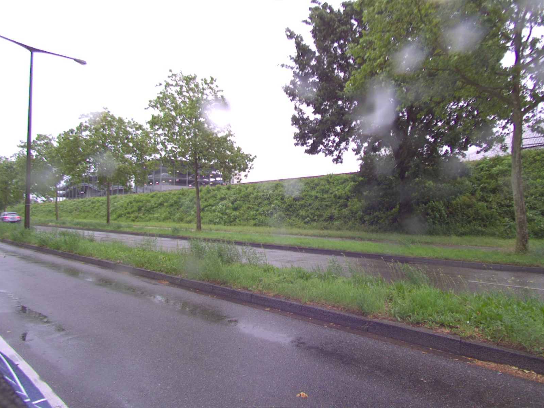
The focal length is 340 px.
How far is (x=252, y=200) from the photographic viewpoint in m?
40.3

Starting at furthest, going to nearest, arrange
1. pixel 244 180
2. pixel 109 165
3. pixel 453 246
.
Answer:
1. pixel 109 165
2. pixel 244 180
3. pixel 453 246

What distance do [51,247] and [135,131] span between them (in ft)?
77.8

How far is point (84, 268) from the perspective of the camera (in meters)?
9.39

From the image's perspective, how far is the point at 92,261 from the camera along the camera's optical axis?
9.61 metres

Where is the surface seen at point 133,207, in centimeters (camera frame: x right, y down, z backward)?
(-2453, 53, -6071)

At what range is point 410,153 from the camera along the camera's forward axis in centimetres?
2407

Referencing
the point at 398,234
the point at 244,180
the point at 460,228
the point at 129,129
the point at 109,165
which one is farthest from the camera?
the point at 129,129

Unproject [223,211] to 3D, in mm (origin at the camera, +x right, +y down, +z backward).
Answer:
(-5766, 941, -40803)

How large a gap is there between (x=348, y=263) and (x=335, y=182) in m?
25.6

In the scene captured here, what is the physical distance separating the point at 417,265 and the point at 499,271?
2.29 m

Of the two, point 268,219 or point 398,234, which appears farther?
point 268,219

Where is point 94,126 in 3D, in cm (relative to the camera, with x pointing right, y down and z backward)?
(-1767, -753, -3424)

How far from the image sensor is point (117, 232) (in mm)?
27465

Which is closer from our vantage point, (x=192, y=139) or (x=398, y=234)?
(x=192, y=139)

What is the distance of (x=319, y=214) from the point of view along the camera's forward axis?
31536mm

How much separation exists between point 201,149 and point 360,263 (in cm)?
1449

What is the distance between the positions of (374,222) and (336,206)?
5.40 m

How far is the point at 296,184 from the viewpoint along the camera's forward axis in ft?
129

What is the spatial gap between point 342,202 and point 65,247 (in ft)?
78.8

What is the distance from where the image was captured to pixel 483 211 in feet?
72.8

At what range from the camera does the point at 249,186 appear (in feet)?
154

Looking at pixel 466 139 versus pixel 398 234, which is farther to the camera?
pixel 398 234
